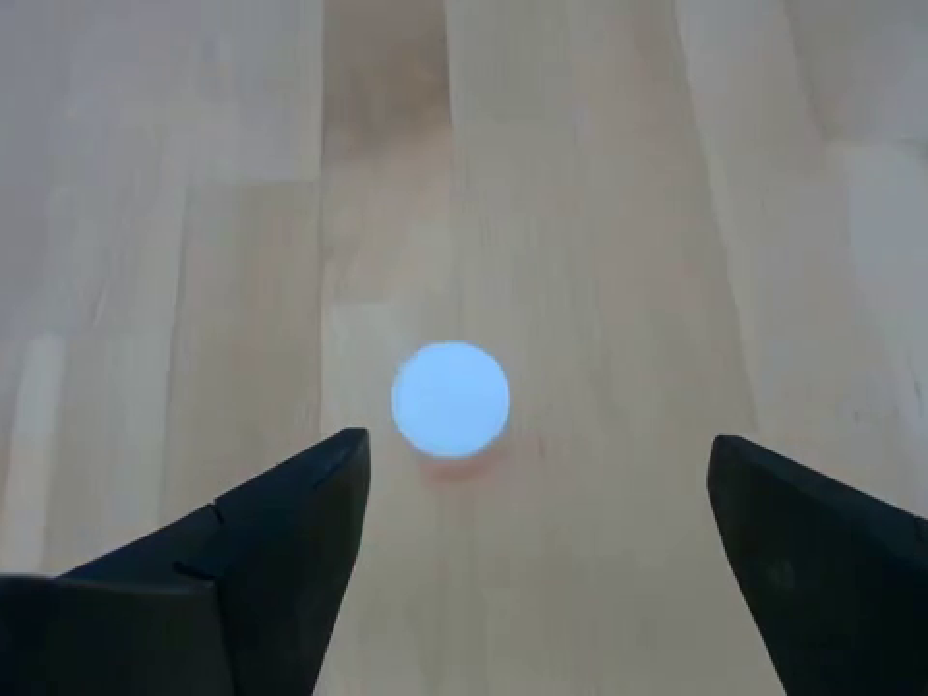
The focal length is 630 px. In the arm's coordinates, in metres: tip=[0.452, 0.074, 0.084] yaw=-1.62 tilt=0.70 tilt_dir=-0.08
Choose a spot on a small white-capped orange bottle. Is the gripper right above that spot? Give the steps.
Small white-capped orange bottle: pixel (451, 403)
Going straight down, the gripper lands at: (510, 514)
Error right in the picture ≈ -0.017 m
Error up in the picture ≈ 0.017 m
Picture right, in the arm's axes = (cos(yaw), sin(yaw)) = (cos(-1.62), sin(-1.62)) = (-0.049, -0.999)
Picture up, in the arm's axes = (-sin(yaw), cos(yaw)) = (0.999, -0.049)
Move = error right · picture right + error up · picture up = -0.017 · (-0.049, -0.999) + 0.017 · (0.999, -0.049) = (0.018, 0.016) m
Target = tip + move = (0.452, 0.074) + (0.018, 0.016) = (0.470, 0.090) m
Distance to move = √(0.018² + 0.016²) = 0.024 m
Lined up (within 0.02 m)? 0.024 ≥ 0.02, so no
